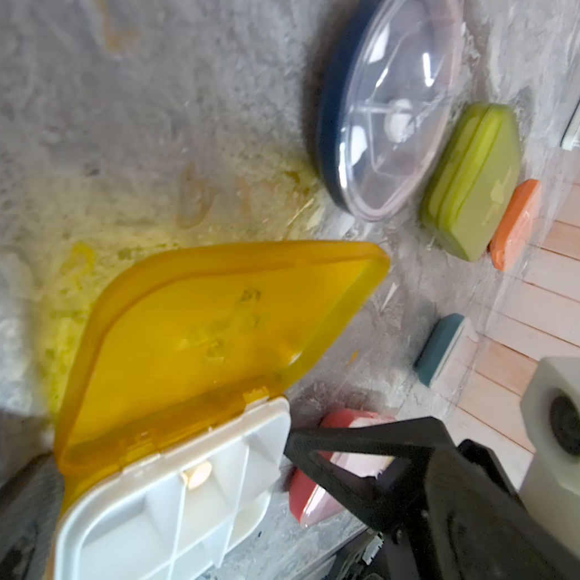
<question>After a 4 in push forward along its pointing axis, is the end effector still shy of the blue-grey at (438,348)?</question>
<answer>yes</answer>
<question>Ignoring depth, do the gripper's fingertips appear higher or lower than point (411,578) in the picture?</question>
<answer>higher</answer>
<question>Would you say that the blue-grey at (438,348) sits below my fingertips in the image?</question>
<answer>no</answer>
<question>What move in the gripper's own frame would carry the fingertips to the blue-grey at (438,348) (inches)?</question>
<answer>6.5 in right, then 4.9 in down, then 7.4 in forward</answer>
